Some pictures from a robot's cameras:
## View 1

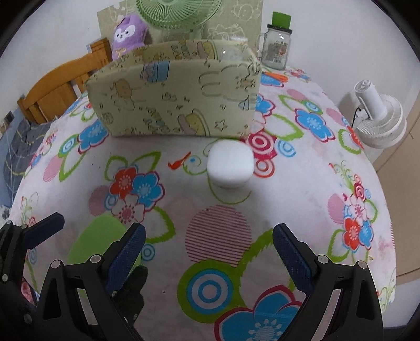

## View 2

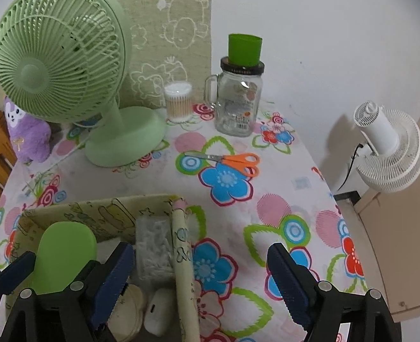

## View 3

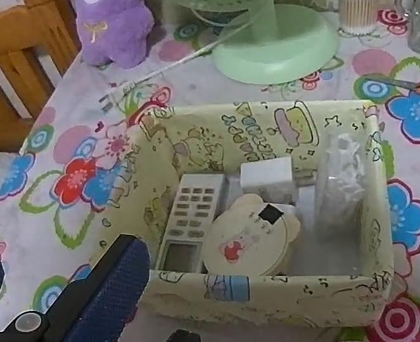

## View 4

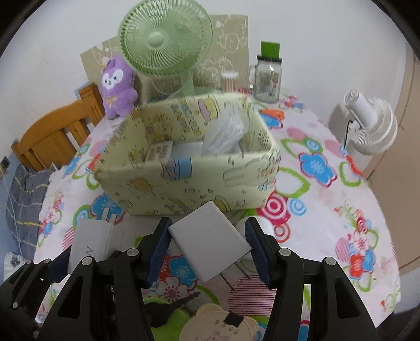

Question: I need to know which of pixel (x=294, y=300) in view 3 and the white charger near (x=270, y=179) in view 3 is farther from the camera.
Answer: white charger near (x=270, y=179) in view 3

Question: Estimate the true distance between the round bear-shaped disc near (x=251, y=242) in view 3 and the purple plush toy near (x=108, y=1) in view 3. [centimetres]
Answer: 40.4

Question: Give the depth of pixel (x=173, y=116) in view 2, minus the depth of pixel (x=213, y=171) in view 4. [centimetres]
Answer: 24.6

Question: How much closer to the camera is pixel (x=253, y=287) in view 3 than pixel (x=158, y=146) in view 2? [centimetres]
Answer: 13.1

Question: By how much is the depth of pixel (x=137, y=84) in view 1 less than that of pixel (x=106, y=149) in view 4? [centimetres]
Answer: 4.1

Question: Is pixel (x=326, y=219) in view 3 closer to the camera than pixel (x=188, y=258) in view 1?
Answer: no

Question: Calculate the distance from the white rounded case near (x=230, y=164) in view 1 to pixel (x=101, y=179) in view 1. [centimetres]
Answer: 15.4

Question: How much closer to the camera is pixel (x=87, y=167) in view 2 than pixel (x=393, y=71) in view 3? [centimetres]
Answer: 11.3

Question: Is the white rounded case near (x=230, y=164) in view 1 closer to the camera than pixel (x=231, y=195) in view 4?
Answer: yes

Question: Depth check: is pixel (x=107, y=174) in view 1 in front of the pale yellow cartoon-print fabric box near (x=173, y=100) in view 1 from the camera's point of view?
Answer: no

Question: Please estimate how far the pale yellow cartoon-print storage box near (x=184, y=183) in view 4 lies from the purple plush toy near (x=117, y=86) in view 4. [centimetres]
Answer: 45.1

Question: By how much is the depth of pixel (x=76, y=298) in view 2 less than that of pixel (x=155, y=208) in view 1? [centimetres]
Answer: 9.6

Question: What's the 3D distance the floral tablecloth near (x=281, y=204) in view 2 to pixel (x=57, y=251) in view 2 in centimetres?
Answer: 28.8

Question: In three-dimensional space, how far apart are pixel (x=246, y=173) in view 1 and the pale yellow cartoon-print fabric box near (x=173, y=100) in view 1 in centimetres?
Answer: 10.4

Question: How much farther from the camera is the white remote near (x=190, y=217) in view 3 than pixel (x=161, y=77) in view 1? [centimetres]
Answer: 22.6

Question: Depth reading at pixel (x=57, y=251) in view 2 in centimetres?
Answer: 12.2

